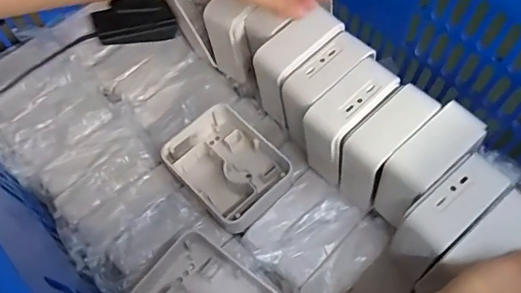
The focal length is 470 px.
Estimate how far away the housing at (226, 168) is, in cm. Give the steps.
Edge pixels: (190, 123), (269, 207)
True size: about 13.2 cm
Size in pixels = sqrt((269 - 190)^2 + (207 - 123)^2) = 115 px
Distance = focal length * true size / size in pixels = 470 * 13.2 / 115 = 53.9 cm
